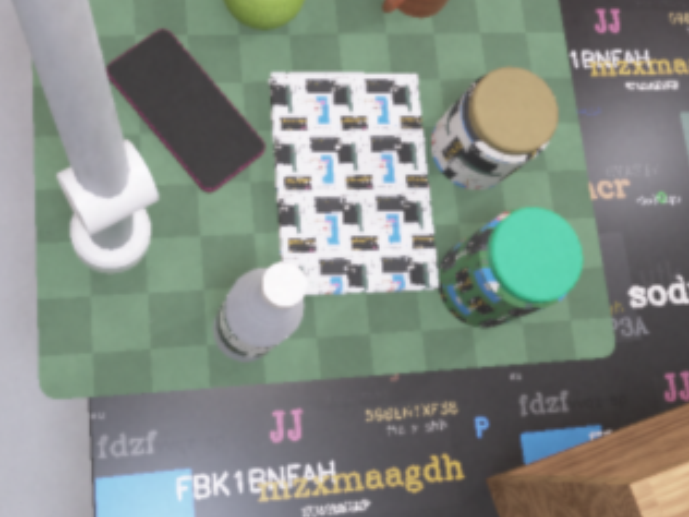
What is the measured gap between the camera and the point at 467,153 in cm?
88.5

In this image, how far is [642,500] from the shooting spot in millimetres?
648

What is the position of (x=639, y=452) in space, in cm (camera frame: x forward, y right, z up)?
(92.7, 27.9, -18.3)

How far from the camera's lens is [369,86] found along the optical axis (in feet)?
3.10

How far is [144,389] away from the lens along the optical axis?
851 millimetres

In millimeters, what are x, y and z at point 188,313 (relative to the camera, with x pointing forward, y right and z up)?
(873, -143, -50)

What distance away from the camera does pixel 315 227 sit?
35.53 inches

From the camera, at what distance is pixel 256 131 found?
3.007 feet

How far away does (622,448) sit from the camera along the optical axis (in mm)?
924

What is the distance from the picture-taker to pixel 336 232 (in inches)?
35.68

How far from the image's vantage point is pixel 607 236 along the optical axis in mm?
983

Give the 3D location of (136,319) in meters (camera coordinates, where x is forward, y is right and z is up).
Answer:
(0.862, -0.189, -0.055)
